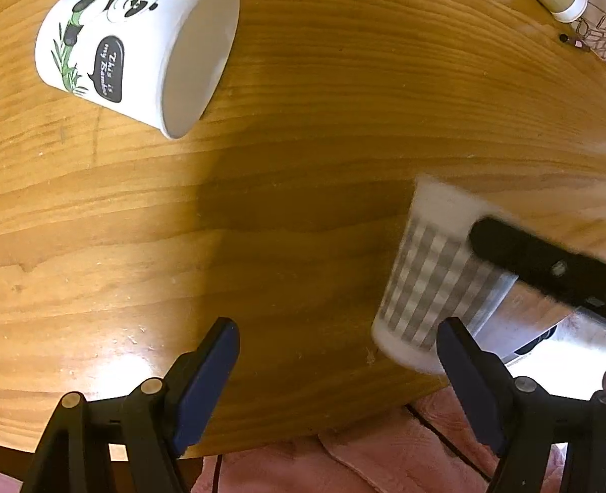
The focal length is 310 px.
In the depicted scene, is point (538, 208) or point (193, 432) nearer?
point (193, 432)

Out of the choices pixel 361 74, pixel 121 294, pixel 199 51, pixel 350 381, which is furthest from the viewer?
pixel 350 381

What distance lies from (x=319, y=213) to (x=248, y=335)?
7.9 cm

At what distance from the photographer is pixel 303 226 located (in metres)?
0.17

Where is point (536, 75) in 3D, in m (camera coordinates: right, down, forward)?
(0.238, -0.179, 0.218)

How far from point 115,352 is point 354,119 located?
195mm

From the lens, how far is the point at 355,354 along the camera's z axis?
0.19m

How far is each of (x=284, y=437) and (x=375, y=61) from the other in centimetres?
25.4

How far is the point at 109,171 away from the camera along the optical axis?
0.455 ft

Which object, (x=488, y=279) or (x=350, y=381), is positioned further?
(x=350, y=381)

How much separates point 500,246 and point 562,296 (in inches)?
1.28

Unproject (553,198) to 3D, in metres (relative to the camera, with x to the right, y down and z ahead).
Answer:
(0.251, -0.048, 0.237)

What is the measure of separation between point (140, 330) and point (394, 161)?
18.0 centimetres

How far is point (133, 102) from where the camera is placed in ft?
0.32

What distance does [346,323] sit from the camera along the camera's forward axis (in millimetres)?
185

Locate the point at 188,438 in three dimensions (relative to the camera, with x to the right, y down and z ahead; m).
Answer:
(-0.033, 0.053, 0.070)

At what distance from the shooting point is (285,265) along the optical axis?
0.17 meters

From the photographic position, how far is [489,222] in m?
0.11

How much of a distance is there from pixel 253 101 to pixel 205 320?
0.12m

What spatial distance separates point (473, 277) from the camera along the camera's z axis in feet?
0.39

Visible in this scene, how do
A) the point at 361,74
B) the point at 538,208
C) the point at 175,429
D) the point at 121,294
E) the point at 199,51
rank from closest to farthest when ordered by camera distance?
1. the point at 175,429
2. the point at 199,51
3. the point at 121,294
4. the point at 361,74
5. the point at 538,208

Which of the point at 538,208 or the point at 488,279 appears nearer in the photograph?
the point at 488,279

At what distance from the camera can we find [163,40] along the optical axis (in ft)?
0.26
